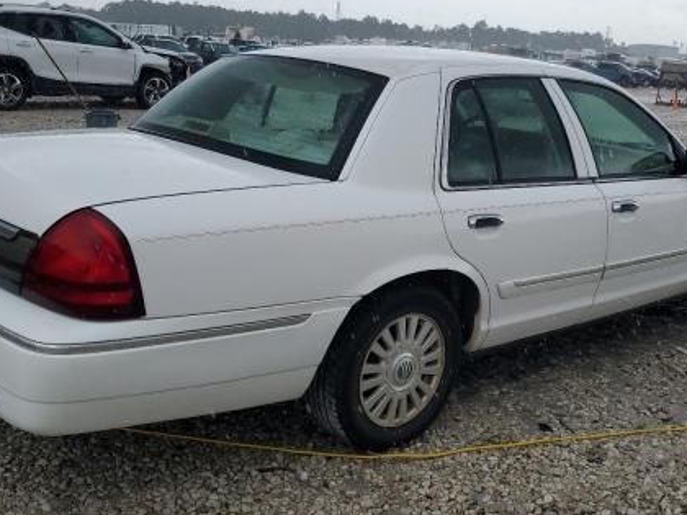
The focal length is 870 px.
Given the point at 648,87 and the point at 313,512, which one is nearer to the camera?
the point at 313,512

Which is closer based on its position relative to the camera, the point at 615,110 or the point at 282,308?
the point at 282,308

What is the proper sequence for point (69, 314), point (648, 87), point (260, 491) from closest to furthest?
point (69, 314), point (260, 491), point (648, 87)

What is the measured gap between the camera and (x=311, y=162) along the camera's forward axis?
323 cm

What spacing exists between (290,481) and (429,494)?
1.71ft

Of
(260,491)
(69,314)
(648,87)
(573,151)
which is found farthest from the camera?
(648,87)

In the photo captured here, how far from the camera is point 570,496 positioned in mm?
3265

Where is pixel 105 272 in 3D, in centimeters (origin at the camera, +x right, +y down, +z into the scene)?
(-70, 4, 260)

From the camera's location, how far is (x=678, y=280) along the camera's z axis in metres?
4.70

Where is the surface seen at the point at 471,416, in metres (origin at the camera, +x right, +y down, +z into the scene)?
(0.58, 0.71, 3.88)

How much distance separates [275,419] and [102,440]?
0.72 meters

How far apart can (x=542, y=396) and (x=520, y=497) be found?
38.8 inches

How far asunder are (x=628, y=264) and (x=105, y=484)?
2646 millimetres

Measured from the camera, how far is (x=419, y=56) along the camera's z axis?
3.74m

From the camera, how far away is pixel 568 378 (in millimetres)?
4371

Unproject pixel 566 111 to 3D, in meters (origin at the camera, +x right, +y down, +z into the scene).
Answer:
(1.04, -0.68, 4.04)

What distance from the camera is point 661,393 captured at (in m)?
4.30

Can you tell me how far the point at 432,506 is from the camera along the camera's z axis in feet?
10.3

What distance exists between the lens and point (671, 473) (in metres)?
3.48

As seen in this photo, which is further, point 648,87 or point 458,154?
point 648,87

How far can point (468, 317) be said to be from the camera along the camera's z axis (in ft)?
12.1

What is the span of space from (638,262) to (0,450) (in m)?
3.03

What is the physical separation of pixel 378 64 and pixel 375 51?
11.4 inches
